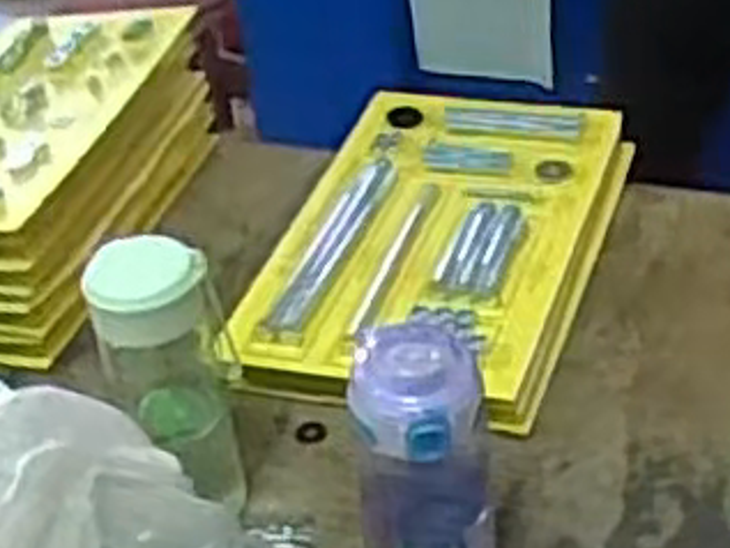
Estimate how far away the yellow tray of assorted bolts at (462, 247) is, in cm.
113.7
